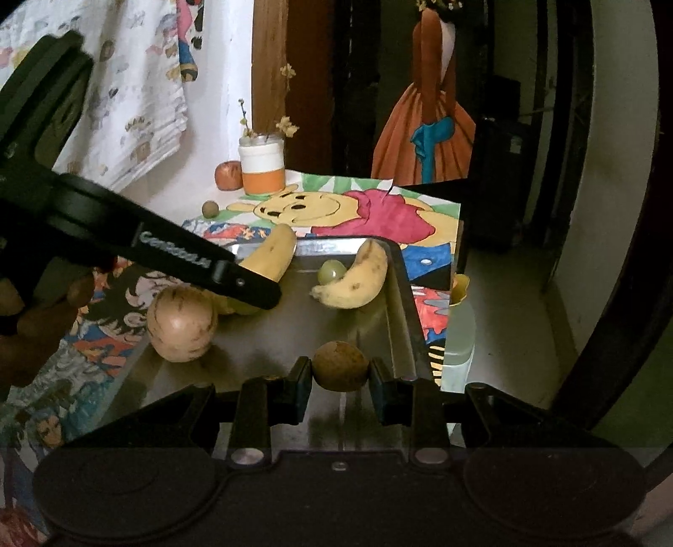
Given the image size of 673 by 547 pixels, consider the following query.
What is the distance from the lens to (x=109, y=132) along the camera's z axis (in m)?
0.333

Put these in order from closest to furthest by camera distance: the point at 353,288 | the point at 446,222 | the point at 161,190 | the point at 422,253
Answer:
the point at 353,288 → the point at 422,253 → the point at 446,222 → the point at 161,190

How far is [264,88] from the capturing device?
52.0 centimetres

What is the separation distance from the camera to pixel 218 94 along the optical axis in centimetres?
53.1

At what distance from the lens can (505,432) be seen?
60 millimetres

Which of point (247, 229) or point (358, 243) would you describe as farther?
point (247, 229)

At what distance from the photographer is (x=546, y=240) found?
1.941 m

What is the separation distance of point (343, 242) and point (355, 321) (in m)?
0.123

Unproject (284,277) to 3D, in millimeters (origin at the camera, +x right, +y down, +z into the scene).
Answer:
(-52, -11, 296)

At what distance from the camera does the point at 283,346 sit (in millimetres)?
221

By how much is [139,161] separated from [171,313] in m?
0.371

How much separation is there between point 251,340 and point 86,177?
377 mm

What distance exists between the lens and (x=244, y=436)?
0.062 meters

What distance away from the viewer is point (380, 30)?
640 mm

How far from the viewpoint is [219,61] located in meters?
0.493

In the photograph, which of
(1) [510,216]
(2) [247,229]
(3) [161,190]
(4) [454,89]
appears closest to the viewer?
(2) [247,229]

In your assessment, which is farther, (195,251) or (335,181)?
(335,181)

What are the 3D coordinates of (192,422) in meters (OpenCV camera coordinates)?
(-0.035, 0.032, 0.065)

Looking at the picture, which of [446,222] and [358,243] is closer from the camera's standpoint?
[358,243]

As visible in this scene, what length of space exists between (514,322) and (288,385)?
1.425 m

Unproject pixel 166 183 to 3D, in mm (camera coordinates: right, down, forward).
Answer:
(-322, -197, 497)

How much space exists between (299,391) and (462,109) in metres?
1.256

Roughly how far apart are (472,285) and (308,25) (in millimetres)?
1367
